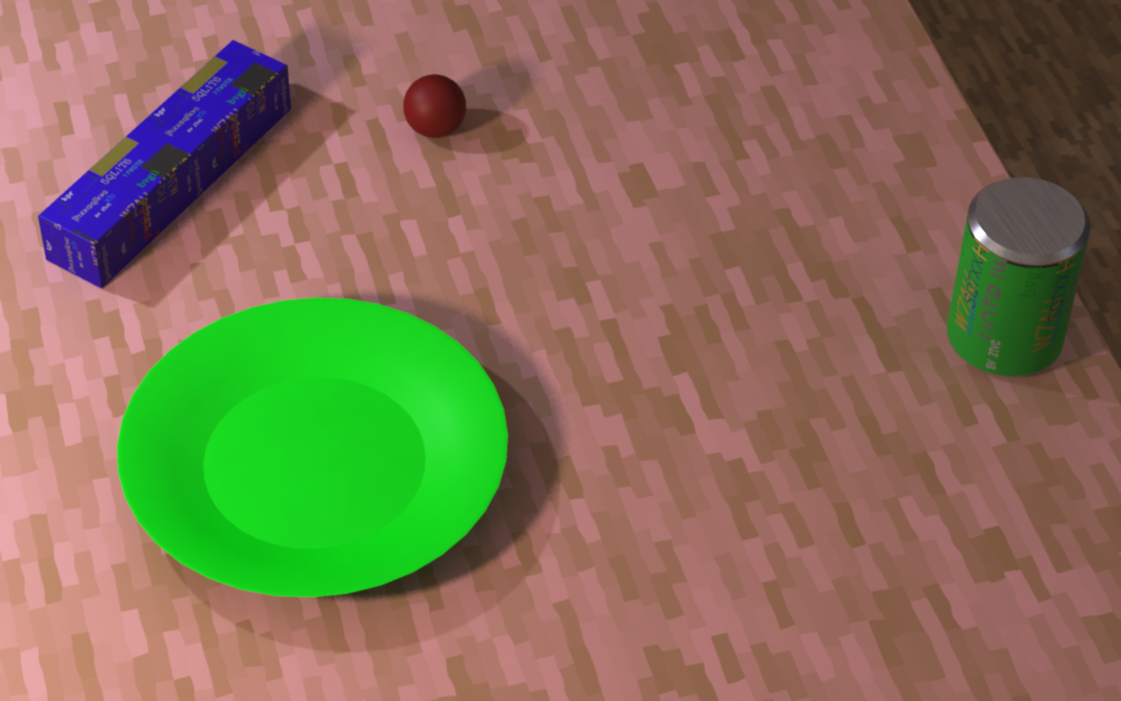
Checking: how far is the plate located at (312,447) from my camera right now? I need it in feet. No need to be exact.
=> 5 feet
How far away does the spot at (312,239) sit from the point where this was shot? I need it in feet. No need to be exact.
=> 6 feet
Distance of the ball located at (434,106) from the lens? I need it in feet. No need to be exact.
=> 6 feet
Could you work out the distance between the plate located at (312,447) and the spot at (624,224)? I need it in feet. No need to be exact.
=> 1 foot
